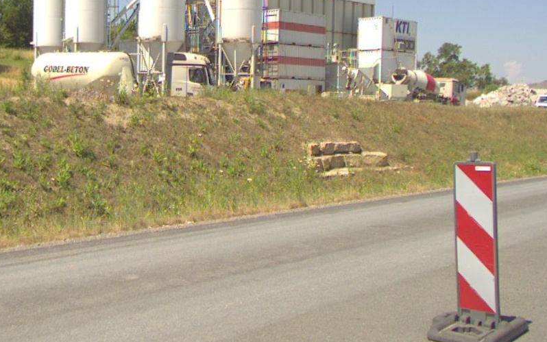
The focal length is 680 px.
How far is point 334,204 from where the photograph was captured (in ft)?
41.3

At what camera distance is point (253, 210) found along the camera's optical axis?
11974 mm

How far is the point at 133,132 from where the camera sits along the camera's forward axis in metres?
15.6

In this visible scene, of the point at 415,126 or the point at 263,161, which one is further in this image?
the point at 415,126

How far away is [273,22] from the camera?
5405 cm

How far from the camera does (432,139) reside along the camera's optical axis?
2650 centimetres

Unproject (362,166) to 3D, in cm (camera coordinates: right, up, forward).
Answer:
(247, 16, 2074)

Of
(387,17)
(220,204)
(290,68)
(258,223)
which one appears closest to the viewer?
(258,223)

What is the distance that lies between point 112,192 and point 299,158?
6.76m

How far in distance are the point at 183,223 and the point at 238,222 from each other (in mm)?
805

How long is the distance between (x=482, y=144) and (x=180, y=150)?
1641 centimetres

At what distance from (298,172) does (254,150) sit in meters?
1.48

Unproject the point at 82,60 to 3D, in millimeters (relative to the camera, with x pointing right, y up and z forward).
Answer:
(-10286, 5740, 35762)

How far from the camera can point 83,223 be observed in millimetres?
10138

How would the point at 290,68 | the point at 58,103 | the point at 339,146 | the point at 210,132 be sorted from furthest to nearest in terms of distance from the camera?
the point at 290,68, the point at 339,146, the point at 210,132, the point at 58,103

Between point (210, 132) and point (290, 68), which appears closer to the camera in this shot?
point (210, 132)

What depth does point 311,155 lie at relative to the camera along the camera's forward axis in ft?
64.0

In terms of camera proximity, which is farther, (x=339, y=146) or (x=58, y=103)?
(x=339, y=146)

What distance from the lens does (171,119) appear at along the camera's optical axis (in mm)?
17017

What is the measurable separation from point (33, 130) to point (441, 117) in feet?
65.0

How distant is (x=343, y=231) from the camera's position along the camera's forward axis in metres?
9.69

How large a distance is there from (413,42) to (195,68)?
126 feet

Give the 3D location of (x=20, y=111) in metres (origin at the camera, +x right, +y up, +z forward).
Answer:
(-5.28, 1.18, 13.63)
